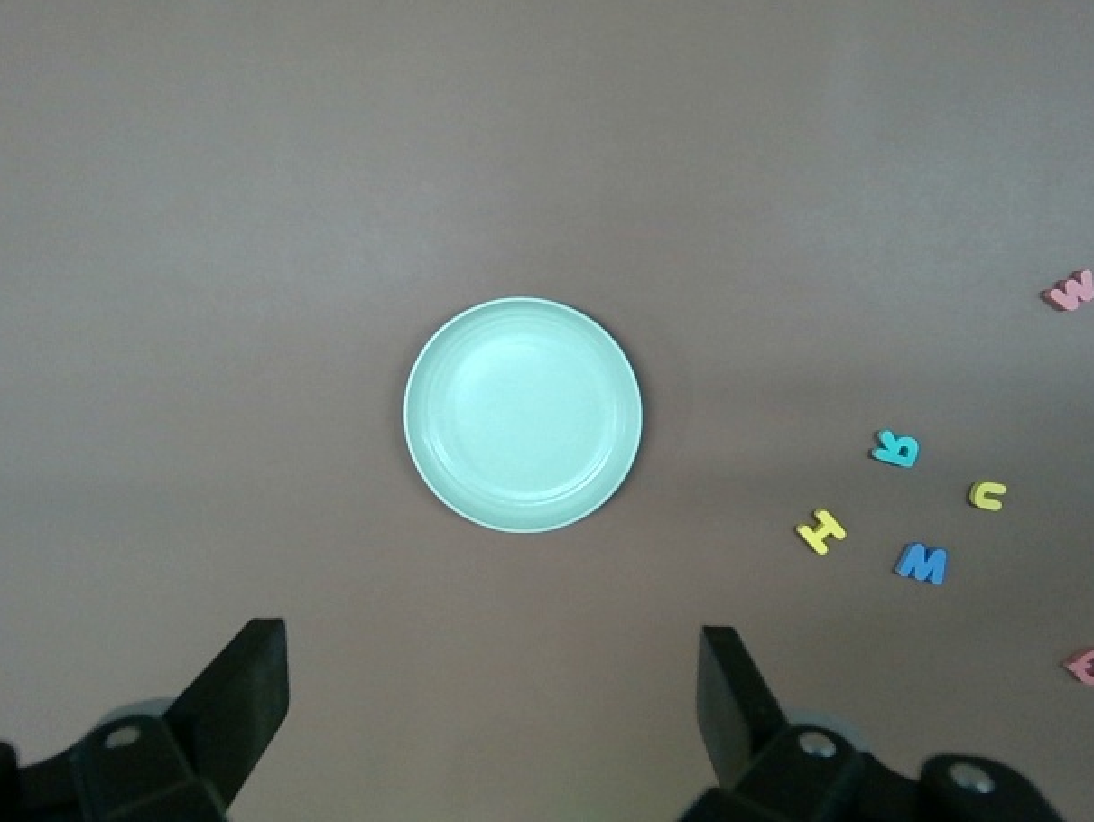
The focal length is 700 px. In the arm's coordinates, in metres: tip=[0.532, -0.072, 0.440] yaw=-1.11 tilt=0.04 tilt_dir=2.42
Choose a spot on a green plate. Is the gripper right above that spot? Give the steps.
Green plate: at (522, 396)
Going straight down, the gripper lands at: (548, 414)
Gap right in the picture ≈ -0.022 m
Gap up in the picture ≈ 0.015 m
Picture right, in the arm's axes = (cos(yaw), sin(yaw)) = (cos(-1.11), sin(-1.11)) = (0.445, -0.896)
Picture up, in the arm's axes = (-sin(yaw), cos(yaw)) = (0.896, 0.445)
Move = gap right × picture right + gap up × picture up = -0.022 × (0.445, -0.896) + 0.015 × (0.896, 0.445) = (0.004, 0.026) m
Goal = tip + move = (0.532, -0.072) + (0.004, 0.026) = (0.536, -0.046) m
Distance to move = √(0.004² + 0.026²) = 0.026 m
Lined up (within 0.02 m)? 0.026 ≥ 0.02, so no
